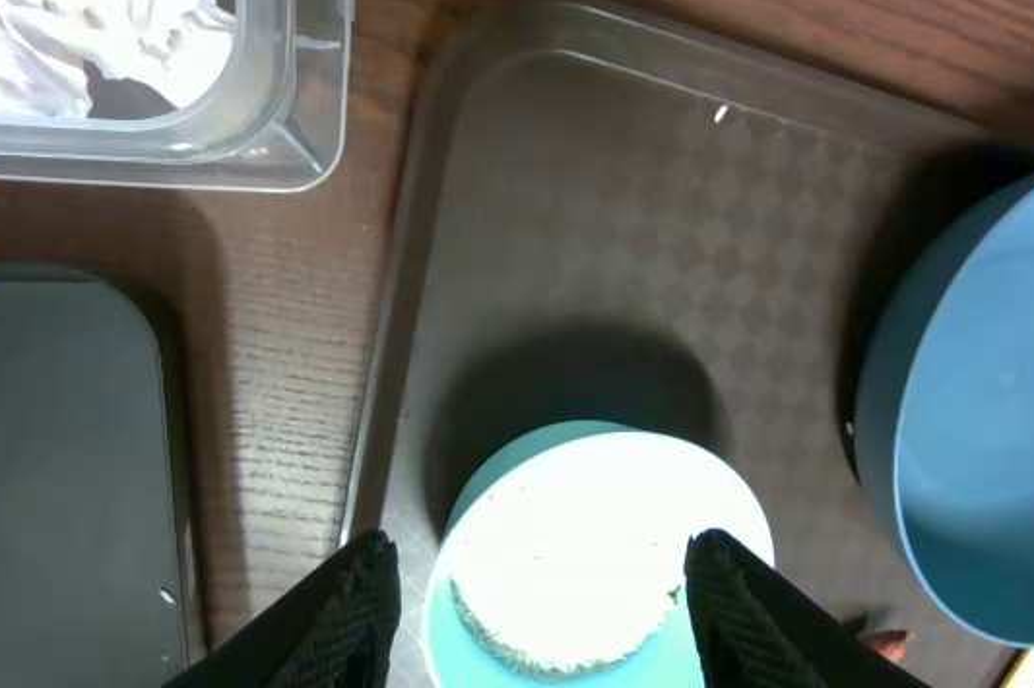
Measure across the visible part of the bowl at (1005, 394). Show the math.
Physical size ≈ 18.1 cm
Opposite edges: (1004, 190), (1004, 642)
Size in the image = 642 - 190 = 452 px
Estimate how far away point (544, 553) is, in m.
0.237
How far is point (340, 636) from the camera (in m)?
0.071
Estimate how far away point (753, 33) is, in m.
0.228
